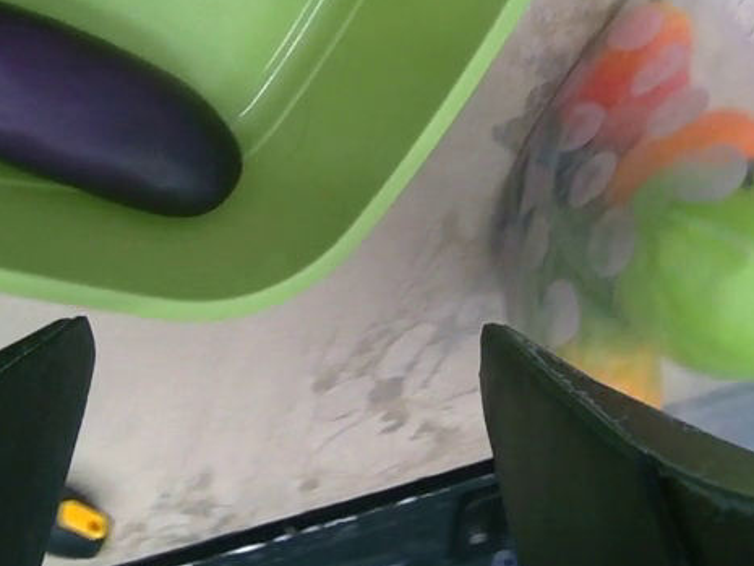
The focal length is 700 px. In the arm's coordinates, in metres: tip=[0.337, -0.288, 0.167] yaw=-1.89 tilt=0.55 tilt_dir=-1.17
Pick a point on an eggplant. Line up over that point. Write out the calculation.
Eggplant: at (20, 88)
Where the gripper would land: (161, 154)
Gap right in the image ~ -0.039 m
Gap up in the image ~ 0.027 m
Image right, in the arm's axes = (cos(yaw), sin(yaw)) = (cos(-1.89), sin(-1.89)) = (-0.314, -0.949)
Image up, in the arm's axes = (-sin(yaw), cos(yaw)) = (0.949, -0.314)
Move = gap right * image right + gap up * image up = -0.039 * (-0.314, -0.949) + 0.027 * (0.949, -0.314) = (0.038, 0.029) m
New position = tip + move = (0.337, -0.288) + (0.038, 0.029) = (0.375, -0.259) m
Length of the move = sqrt(0.038**2 + 0.029**2) = 0.048 m
Already lined up (within 0.02 m)? 0.048 >= 0.02, so no
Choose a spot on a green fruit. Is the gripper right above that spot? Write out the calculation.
Green fruit: at (741, 283)
Where the gripper would land: (161, 154)
Gap right in the image ~ 0.156 m
Gap up in the image ~ -0.029 m
Image right, in the arm's axes = (cos(yaw), sin(yaw)) = (cos(-1.89), sin(-1.89)) = (-0.314, -0.949)
Image up, in the arm's axes = (-sin(yaw), cos(yaw)) = (0.949, -0.314)
Move = gap right * image right + gap up * image up = 0.156 * (-0.314, -0.949) + (-0.029) * (0.949, -0.314) = (-0.077, -0.139) m
New position = tip + move = (0.337, -0.288) + (-0.077, -0.139) = (0.260, -0.427) m
Length of the move = sqrt((-0.077)**2 + (-0.139)**2) = 0.159 m
Lined up (within 0.02 m)? 0.159 >= 0.02, so no
